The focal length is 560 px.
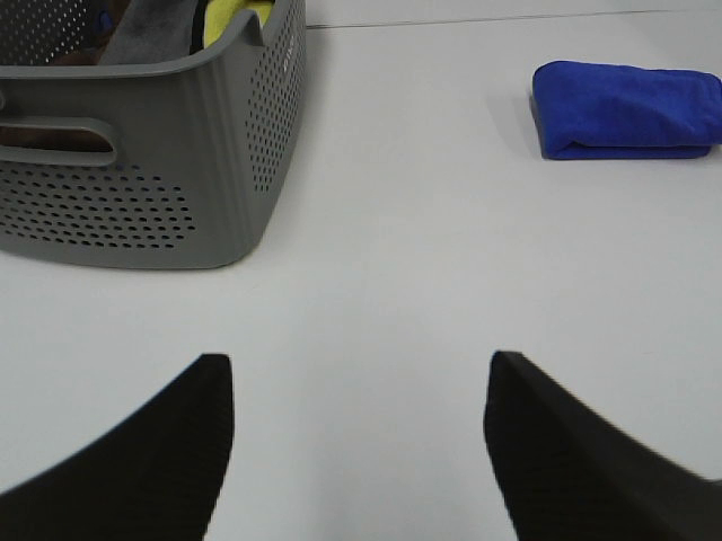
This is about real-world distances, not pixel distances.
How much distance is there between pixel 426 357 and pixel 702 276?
0.779 feet

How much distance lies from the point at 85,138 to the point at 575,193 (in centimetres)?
40.2

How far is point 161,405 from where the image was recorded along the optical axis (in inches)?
3.65

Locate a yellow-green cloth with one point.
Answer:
(230, 15)

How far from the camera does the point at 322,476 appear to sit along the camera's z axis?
1.145ft

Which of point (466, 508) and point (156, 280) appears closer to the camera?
point (466, 508)

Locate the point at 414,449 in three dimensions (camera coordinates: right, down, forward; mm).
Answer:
(36, 131, 360)

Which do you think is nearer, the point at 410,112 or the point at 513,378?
the point at 513,378

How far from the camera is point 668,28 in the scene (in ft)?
2.284

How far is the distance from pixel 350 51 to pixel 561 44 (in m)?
0.252

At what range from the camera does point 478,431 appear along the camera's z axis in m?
0.368

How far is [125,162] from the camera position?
359 millimetres

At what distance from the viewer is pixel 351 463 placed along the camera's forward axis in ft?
1.161

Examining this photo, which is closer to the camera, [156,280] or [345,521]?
[345,521]

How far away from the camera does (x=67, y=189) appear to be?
38.0 cm

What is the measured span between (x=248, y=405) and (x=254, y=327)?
61 mm

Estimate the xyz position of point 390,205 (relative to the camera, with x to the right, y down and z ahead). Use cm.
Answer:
(2.9, -3.6, 50.0)

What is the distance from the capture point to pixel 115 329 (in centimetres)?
41.8
